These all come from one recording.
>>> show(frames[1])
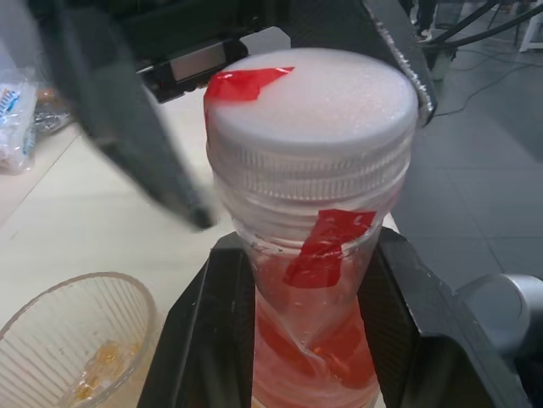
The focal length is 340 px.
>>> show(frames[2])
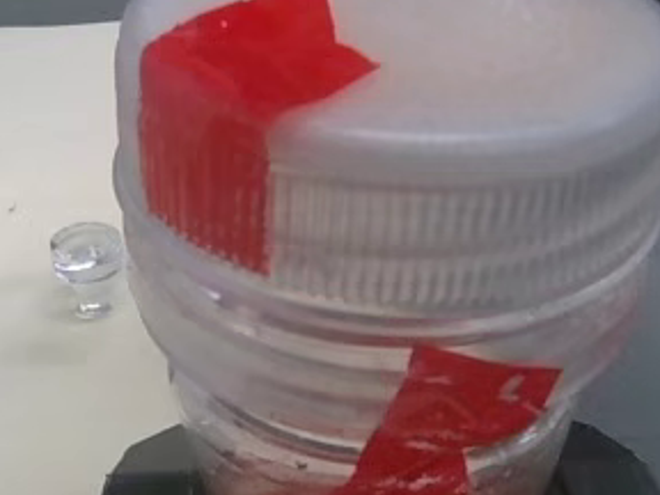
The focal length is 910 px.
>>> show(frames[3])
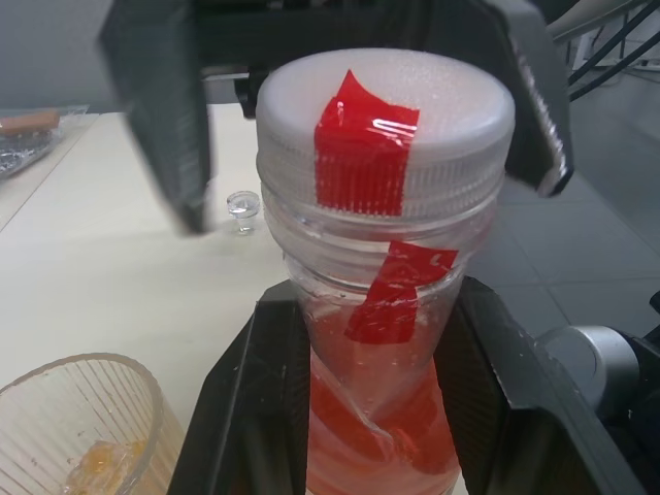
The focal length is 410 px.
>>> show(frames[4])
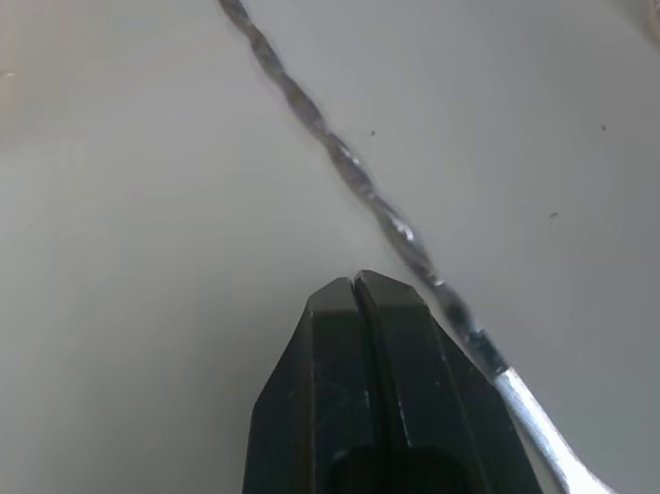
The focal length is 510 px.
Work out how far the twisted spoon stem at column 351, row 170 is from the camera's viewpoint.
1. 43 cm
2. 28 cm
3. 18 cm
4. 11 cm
4.
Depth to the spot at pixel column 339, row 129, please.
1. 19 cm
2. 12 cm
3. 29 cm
2.
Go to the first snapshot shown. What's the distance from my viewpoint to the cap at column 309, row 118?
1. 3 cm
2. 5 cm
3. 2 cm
2.
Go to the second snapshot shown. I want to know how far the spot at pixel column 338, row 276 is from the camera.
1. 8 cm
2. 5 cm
2.
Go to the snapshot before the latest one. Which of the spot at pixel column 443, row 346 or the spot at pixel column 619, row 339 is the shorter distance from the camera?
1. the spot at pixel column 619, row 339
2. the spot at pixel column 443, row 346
2.
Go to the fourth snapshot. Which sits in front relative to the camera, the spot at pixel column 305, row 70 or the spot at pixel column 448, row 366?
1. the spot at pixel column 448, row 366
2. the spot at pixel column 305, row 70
1.
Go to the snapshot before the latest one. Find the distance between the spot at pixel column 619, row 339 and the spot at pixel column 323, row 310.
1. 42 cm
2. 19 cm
1.
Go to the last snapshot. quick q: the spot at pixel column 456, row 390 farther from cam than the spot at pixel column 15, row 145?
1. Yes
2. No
2.
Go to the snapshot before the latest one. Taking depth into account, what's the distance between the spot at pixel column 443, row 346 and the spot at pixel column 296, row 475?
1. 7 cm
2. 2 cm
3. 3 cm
3.
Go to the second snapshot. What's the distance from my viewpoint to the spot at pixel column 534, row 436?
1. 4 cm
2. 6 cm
2.
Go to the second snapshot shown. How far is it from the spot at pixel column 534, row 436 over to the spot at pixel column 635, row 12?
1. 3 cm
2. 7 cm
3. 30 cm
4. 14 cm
1.
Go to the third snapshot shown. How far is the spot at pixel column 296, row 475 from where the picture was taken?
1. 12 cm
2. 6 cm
2.
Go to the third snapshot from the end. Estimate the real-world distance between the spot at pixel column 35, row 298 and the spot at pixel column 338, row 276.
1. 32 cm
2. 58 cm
1.
